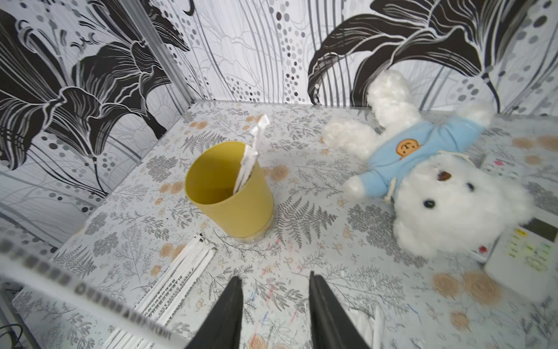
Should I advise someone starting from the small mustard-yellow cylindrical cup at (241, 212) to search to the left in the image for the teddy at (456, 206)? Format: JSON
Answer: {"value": "no"}
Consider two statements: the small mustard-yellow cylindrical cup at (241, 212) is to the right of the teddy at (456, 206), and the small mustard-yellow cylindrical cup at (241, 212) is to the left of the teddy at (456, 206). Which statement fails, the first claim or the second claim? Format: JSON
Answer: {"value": "the first claim"}
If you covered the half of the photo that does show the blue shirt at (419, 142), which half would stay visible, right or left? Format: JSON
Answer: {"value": "left"}
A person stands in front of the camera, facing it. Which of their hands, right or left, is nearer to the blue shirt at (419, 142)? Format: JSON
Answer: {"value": "left"}
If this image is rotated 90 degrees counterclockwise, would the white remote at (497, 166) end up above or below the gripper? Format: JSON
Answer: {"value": "above"}
